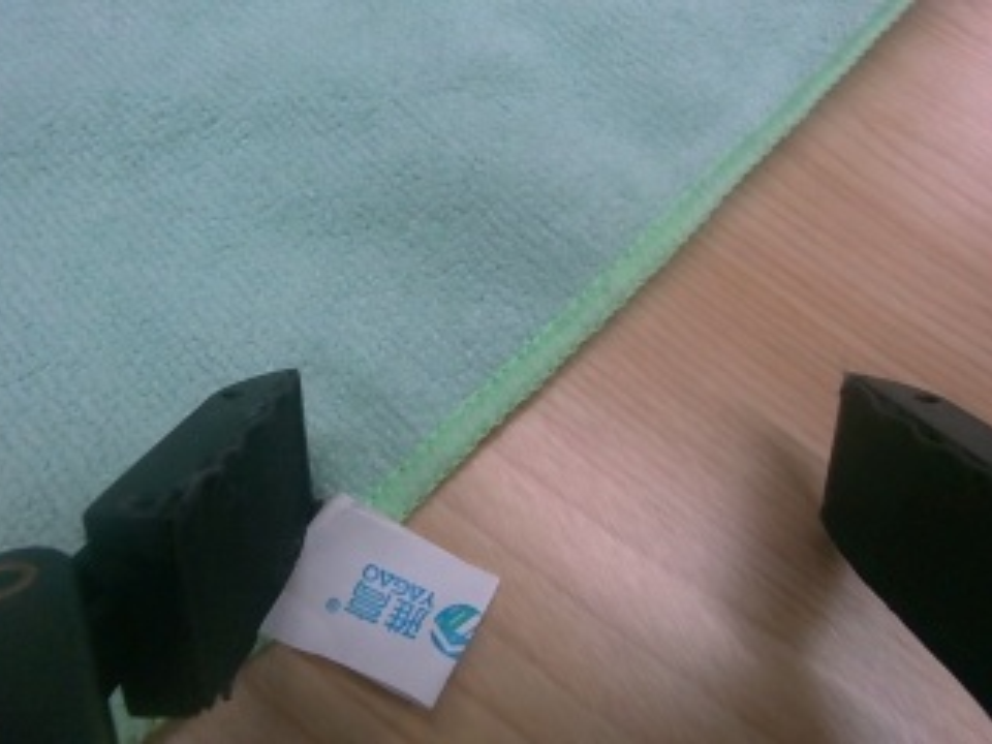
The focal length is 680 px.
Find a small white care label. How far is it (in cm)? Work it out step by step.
Location: (382, 606)
Opposite edges: (349, 665), (414, 535)
Apparent size = √((414 - 349)² + (665 - 535)²) = 145 px
True size ≈ 2.0 cm
Depth = focal length × true size / apparent size = 680 × 2.0 / 145 = 9.4 cm
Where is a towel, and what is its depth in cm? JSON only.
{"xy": [193, 193], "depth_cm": 11.3}
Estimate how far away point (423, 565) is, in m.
0.099
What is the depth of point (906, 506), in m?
0.074
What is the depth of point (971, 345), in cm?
11.7
